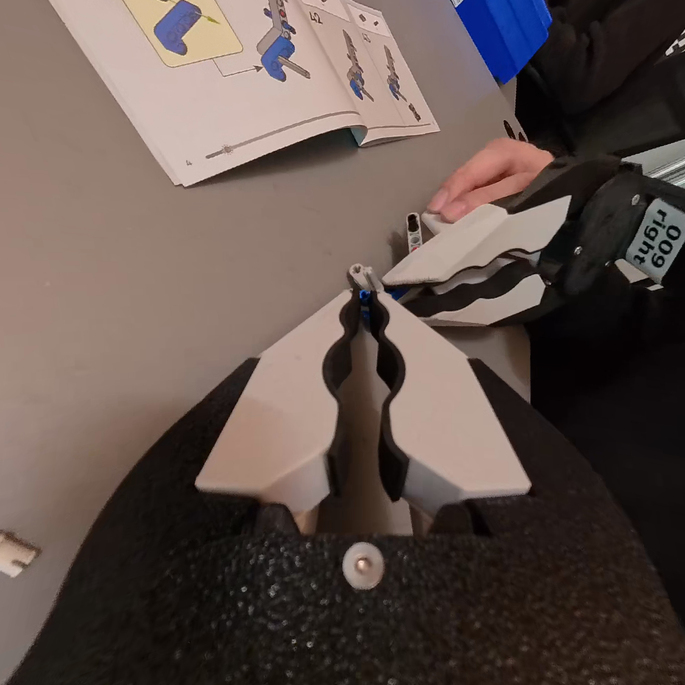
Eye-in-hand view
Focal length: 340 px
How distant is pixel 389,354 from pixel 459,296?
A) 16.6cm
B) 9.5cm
B) 9.5cm
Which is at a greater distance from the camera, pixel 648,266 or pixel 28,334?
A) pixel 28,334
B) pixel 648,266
B) pixel 648,266
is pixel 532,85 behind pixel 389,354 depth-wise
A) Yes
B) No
A) Yes
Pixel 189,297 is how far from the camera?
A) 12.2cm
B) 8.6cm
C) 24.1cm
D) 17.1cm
A) 12.2cm
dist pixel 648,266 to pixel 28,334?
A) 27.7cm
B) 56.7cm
A) 27.7cm
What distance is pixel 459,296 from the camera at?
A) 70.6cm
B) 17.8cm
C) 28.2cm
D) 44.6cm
B) 17.8cm
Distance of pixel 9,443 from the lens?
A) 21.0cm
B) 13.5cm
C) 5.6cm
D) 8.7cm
D) 8.7cm
